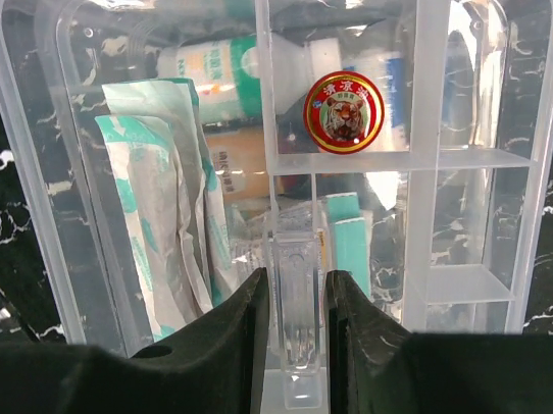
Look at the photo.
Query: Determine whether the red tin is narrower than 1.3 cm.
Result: no
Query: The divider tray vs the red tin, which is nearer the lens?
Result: the red tin
